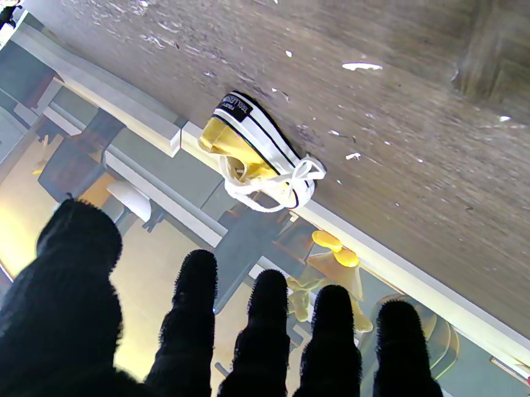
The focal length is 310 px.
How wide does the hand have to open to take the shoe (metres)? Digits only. 0.094
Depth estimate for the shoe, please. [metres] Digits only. 0.362
